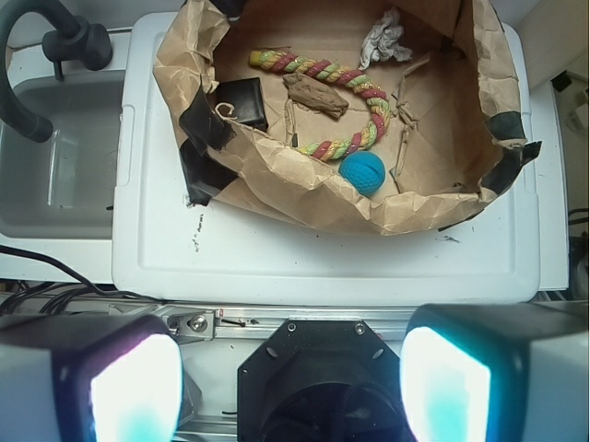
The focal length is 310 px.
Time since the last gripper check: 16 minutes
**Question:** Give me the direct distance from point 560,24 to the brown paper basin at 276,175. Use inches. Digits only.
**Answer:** 11

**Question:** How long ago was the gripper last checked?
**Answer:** 16 minutes ago

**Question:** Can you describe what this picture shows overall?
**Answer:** A robot's gripper looks down at a white surface next to a grey sink with a dark tap. On the surface is an open container made of brown paper with black tape on it, holding several small items. Two brightly glowing gripper parts show at the bottom of the view.

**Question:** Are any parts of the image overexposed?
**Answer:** Yes, the glowing gripper parts near the bottom corners are washed out to almost white.

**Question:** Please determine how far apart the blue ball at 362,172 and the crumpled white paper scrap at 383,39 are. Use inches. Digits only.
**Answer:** 5

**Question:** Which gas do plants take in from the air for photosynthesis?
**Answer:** Carbon dioxide

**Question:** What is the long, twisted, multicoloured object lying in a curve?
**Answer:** It is a piece of thick braided rope.

